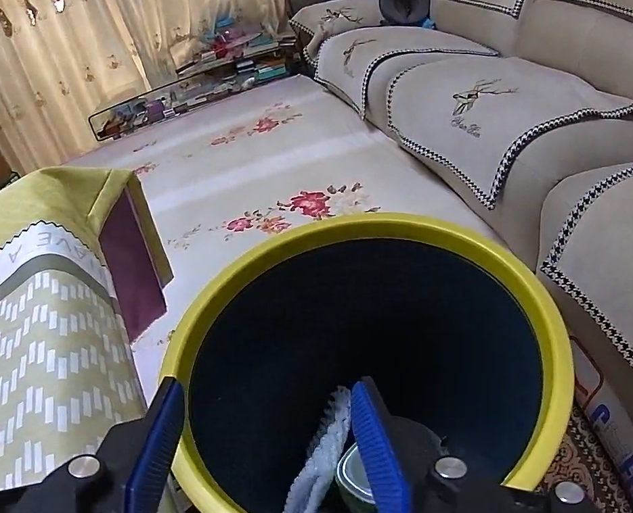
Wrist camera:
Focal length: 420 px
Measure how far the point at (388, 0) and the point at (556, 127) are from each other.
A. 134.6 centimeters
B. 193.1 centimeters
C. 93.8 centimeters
A.
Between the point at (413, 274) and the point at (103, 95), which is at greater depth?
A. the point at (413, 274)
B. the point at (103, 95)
B.
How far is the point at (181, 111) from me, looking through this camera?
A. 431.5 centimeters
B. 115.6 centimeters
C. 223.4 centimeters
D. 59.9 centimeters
C.
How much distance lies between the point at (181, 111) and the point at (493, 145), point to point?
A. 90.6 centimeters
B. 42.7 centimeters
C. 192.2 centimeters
C.
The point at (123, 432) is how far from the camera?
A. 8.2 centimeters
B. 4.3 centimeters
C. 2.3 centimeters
A.
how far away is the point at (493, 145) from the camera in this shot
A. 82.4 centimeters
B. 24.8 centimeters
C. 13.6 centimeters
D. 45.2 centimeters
A.
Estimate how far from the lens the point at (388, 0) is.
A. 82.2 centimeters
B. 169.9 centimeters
B.
